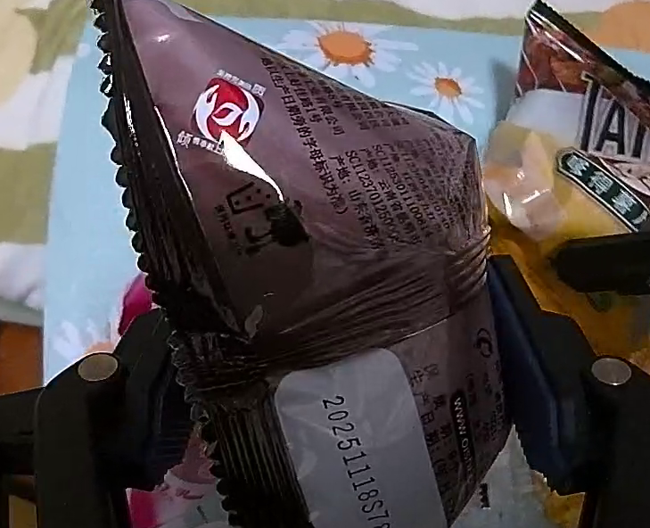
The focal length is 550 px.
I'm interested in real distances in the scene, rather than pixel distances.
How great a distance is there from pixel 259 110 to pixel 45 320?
0.539ft

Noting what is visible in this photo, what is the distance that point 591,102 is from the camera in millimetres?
168

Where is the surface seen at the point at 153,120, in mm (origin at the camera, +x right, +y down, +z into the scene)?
(-23, -18, 69)

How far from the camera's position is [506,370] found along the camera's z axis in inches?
3.98

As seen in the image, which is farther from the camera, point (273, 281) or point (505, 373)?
point (505, 373)

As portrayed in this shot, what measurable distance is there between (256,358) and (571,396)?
0.160 ft

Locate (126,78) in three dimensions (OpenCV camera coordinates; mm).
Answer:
(-27, -24, 68)

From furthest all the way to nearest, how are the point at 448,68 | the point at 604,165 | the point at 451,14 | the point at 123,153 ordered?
the point at 451,14 → the point at 448,68 → the point at 604,165 → the point at 123,153

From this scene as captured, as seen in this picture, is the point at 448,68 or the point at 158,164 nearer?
the point at 158,164

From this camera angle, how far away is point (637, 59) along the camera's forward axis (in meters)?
0.28

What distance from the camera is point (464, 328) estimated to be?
0.09 m

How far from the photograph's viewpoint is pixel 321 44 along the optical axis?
244mm

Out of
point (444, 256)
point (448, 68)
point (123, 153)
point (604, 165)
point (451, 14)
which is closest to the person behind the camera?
point (123, 153)

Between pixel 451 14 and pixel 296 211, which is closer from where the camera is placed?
pixel 296 211

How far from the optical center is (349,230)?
8.1cm

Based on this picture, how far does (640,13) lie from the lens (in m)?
0.49

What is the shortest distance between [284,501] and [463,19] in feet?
1.60

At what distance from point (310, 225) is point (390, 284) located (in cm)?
1.6

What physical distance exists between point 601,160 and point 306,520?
14.9cm

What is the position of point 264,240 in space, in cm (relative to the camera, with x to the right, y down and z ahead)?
(-0.8, -0.3, 7.5)

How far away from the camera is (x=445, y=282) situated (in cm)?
9.0

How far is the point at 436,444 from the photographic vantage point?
0.287 feet

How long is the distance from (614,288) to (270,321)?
12.1 centimetres
